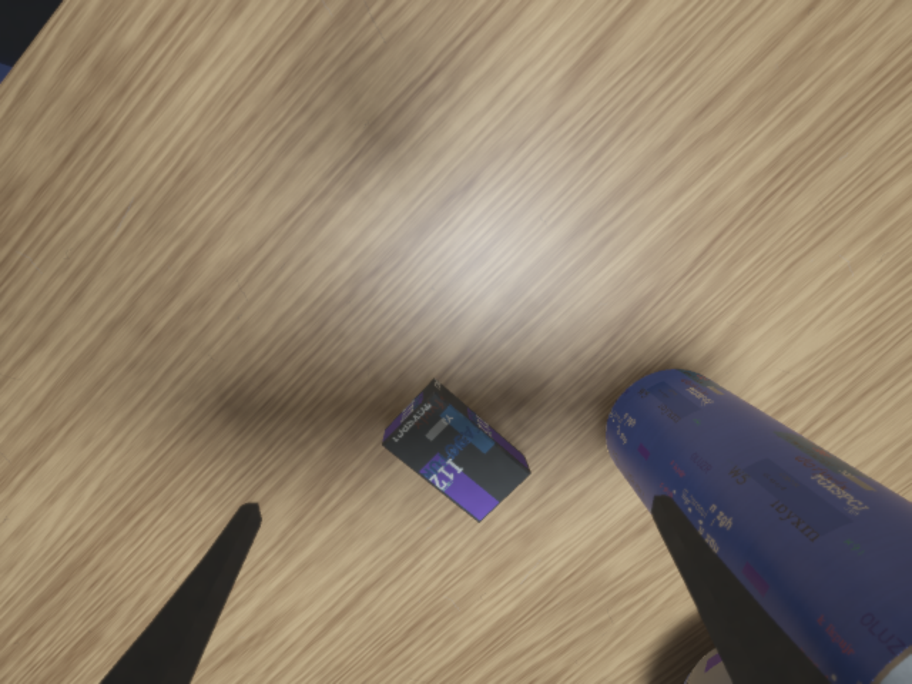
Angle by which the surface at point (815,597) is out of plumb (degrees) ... 0 deg
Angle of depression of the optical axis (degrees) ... 75 deg
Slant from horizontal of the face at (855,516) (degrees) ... 90 deg
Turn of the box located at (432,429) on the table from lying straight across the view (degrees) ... 43 deg
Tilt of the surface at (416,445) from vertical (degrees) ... 90 deg
